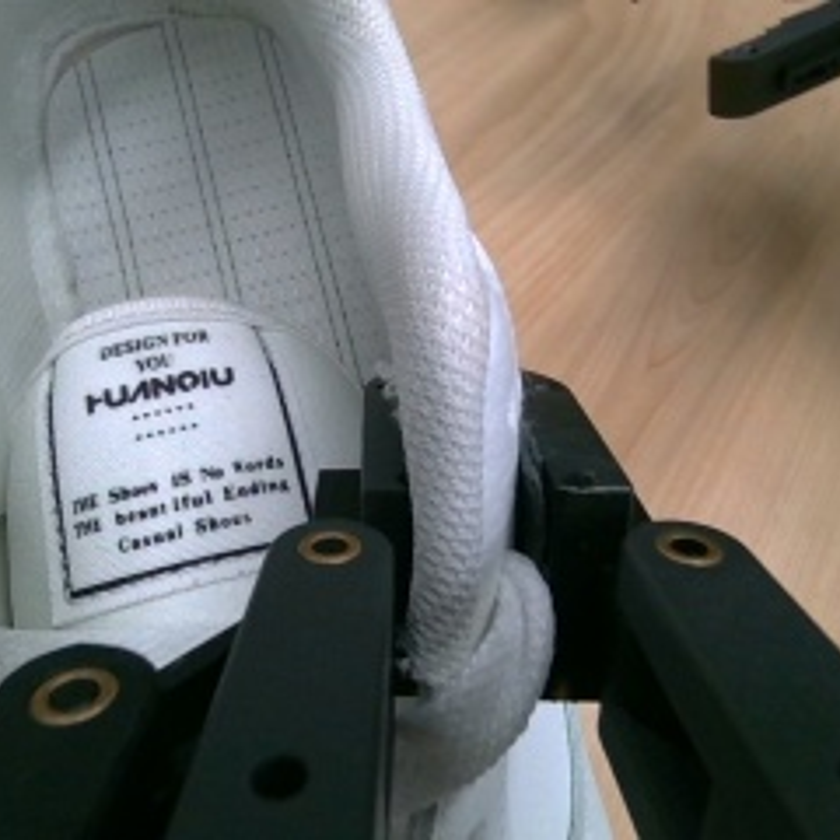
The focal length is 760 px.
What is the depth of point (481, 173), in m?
0.308
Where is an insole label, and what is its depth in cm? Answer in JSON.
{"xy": [176, 463], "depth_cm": 11.3}
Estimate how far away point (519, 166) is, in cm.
31.8
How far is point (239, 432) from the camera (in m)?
0.121
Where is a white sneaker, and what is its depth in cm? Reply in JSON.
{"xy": [124, 239], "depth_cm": 15.8}
